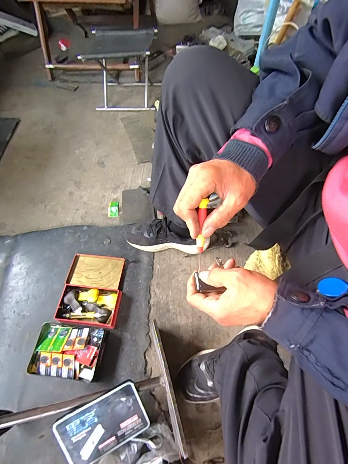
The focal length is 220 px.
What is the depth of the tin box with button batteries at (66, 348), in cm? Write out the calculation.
Opposite edges: (34, 348), (101, 357)
True span ≈ 16.8 cm
Span in the image = √((101 - 34)² + (357 - 348)²) = 68 px
Distance from the camera = focal length · true span / span in the image = 220 · 16.8 / 68 = 54.4 cm
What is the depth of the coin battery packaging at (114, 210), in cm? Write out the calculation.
Opposite edges: (113, 201), (113, 217)
True span ≈ 5.7 cm
Span in the image = 217 - 201 = 16 px
Distance from the camera = focal length · true span / span in the image = 220 · 5.7 / 16 = 78.4 cm
